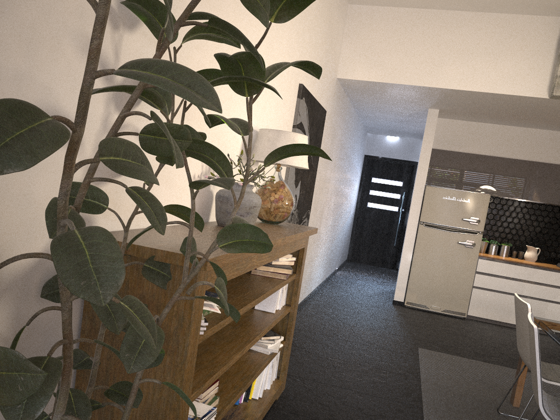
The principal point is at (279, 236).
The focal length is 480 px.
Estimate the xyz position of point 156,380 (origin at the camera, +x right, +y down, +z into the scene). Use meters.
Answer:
(-0.31, 0.36, 1.22)

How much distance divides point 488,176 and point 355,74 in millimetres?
2524

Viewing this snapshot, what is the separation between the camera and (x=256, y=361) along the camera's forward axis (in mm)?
2887

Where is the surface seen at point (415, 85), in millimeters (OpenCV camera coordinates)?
(1503, -1677, 5375)

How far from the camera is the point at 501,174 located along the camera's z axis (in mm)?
6614

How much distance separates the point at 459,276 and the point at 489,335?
91 centimetres

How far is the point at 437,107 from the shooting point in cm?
637

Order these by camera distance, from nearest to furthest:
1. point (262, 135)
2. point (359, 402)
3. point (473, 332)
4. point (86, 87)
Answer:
point (86, 87) → point (262, 135) → point (359, 402) → point (473, 332)

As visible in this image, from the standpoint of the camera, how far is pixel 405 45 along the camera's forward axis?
17.6 ft

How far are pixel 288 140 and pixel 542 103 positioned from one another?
3770 mm

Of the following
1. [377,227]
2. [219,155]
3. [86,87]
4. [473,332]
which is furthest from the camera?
[377,227]

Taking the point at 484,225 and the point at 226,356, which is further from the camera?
the point at 484,225

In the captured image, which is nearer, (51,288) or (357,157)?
(51,288)

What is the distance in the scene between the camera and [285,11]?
128 cm

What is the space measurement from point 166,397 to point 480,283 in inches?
229

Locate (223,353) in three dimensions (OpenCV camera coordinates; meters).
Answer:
(-0.26, 0.55, 2.26)

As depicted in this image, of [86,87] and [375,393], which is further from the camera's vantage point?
[375,393]

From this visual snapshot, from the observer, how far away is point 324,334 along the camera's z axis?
4893 mm

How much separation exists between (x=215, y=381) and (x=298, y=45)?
8.85ft

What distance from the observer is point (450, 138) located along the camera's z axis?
23.2 feet

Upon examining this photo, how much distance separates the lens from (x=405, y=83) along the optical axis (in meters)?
5.40

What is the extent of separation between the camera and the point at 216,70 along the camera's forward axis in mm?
1631

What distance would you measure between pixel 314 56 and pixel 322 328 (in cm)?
270
